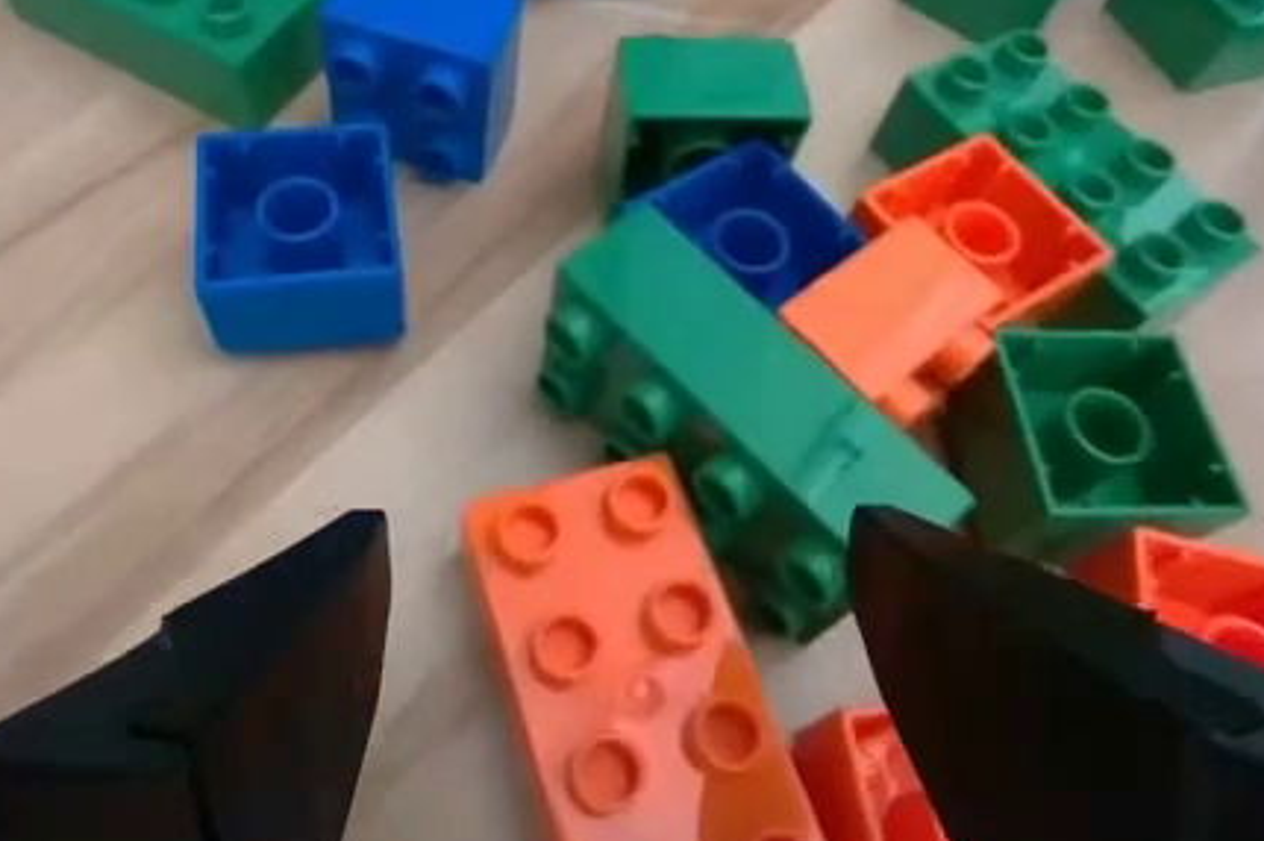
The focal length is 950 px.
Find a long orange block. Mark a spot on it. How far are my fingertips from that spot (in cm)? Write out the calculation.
Where the fingertips would meet: pixel (626, 544), depth: about 10.9 cm
Long orange block: pixel (633, 674), depth: about 12.2 cm
Ahead = object depth - fingertip depth = 12.2 - 10.9 = 1.3 cm
Right of the fingertips: about 0.2 cm
Down from the fingertips: about 1.9 cm
Total distance = sqrt(ahead^2 + right^2 + down^2) = sqrt(1.3^2 + 0.2^2 + 1.9^2) = 2.3 cm
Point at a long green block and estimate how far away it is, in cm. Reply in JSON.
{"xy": [745, 439], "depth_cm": 12.9}
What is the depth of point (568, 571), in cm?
12.8
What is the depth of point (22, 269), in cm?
16.7
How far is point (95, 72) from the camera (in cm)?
19.2
